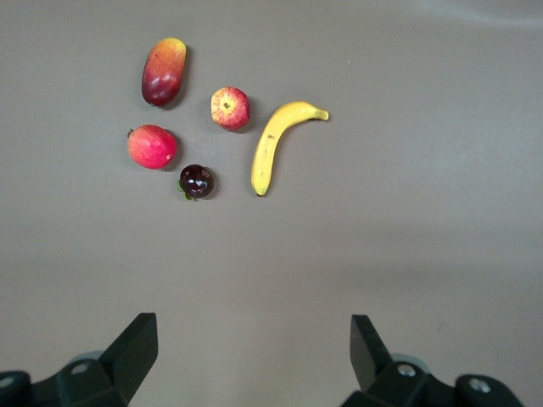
tcp to the dark red round fruit at (195, 178) along the approach axis, how far
A. 19.2 cm
B. 192.2 cm
C. 41.4 cm
D. 89.1 cm
C. 41.4 cm

how far left right up down to get on the dark red round fruit at (195, 178)
A. right: 12.7 cm, then up: 7.6 cm
B. left: 12.7 cm, then up: 7.6 cm
C. left: 12.7 cm, then down: 7.6 cm
D. right: 12.7 cm, then down: 7.6 cm
B. left: 12.7 cm, then up: 7.6 cm

In the gripper's frame of reference, is the apple at (231, 112) up or down from the jaws' axis, and how much?
A. up: 18.6 cm
B. down: 18.6 cm
A. up: 18.6 cm

how far do the fingers have to go forward to get to the apple at (231, 112)
A. 40.2 cm
B. 24.9 cm
A. 40.2 cm

In the left-right direction, how far is the apple at (231, 112) from the fingers?
A. right: 6.2 cm
B. left: 6.2 cm
B. left: 6.2 cm

